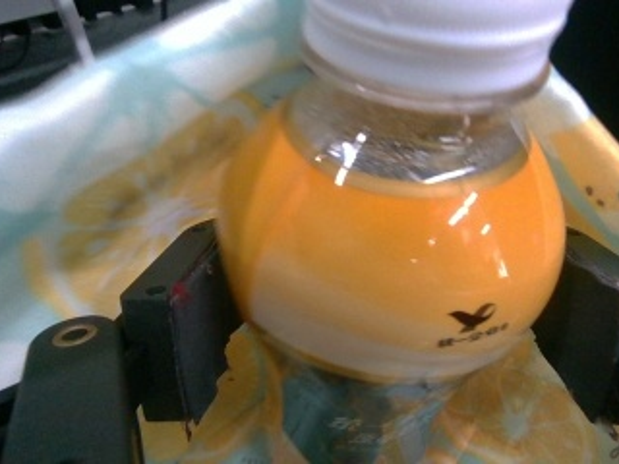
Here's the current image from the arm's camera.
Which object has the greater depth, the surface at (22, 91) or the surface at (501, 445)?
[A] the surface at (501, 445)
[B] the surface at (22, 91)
B
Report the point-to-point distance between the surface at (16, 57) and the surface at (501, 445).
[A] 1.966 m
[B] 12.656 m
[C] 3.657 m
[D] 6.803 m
A
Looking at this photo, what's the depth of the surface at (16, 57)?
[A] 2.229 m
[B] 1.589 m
B
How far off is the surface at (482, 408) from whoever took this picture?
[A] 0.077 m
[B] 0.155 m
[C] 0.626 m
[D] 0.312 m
B
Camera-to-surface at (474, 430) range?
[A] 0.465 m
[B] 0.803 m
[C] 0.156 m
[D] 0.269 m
C
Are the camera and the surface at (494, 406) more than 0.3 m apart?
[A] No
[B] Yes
A
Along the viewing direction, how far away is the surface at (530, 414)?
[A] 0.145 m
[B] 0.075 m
A
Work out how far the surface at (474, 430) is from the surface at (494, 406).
0.012 m
